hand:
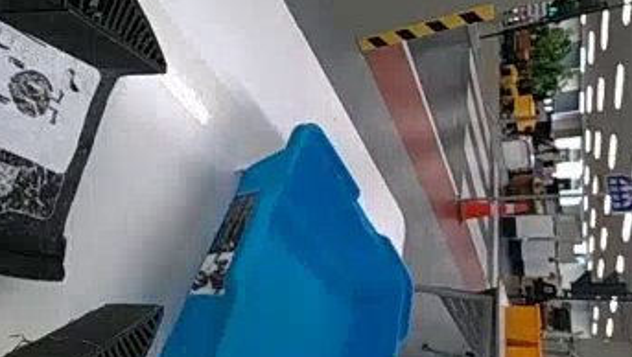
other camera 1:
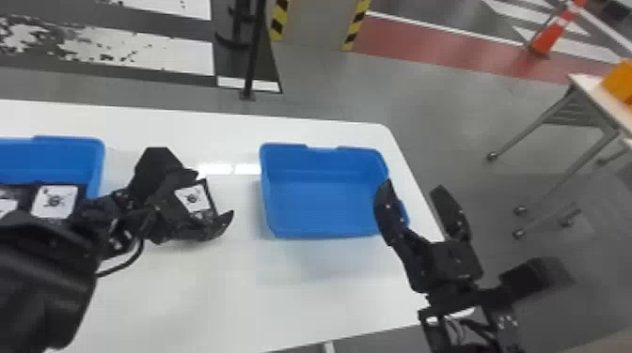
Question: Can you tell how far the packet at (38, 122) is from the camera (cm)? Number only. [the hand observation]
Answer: 19.8

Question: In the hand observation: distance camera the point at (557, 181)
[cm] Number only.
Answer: 824.8

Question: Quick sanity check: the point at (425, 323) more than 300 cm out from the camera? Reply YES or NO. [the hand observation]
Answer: YES

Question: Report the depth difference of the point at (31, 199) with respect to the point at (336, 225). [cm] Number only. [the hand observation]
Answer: -24.6

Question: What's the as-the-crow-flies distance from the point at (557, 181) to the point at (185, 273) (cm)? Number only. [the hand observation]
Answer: 943.6

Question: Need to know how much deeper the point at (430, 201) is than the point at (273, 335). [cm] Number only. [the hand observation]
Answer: 359.2

